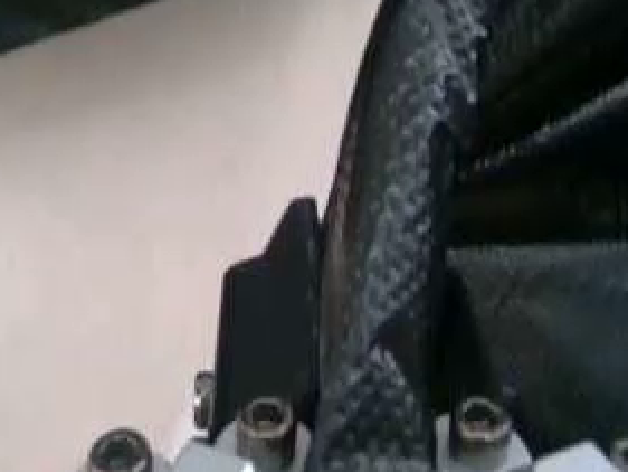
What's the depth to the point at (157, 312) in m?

0.462

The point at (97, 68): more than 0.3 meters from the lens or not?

Yes

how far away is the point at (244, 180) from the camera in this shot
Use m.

0.476

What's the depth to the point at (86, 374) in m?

0.440

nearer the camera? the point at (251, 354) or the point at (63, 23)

point at (251, 354)

